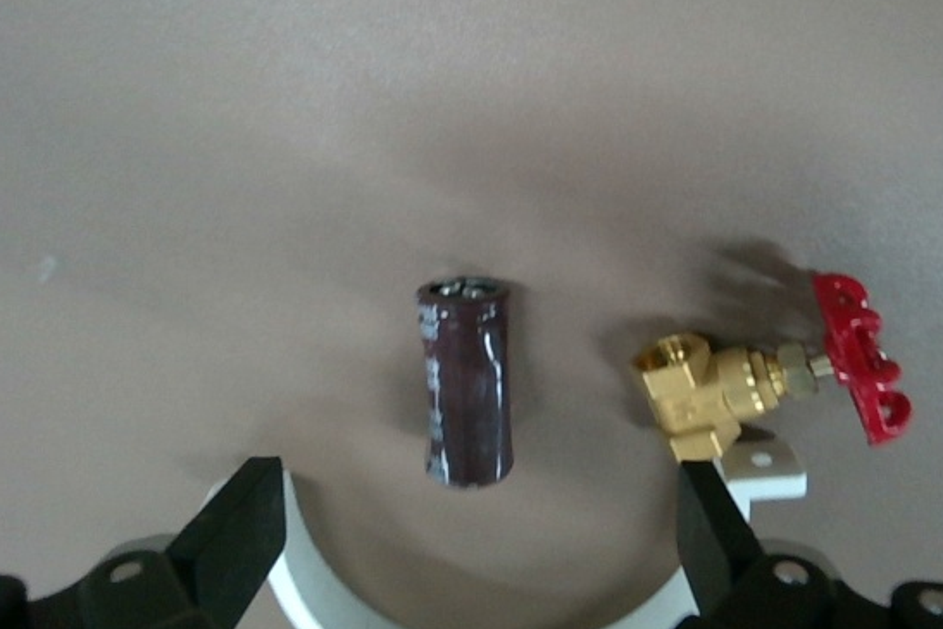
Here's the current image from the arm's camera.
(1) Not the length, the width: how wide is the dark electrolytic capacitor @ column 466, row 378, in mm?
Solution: 26 mm
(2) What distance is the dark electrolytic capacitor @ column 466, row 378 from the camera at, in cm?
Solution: 20.3 cm
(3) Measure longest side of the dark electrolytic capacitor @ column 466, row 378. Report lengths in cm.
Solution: 6.6 cm
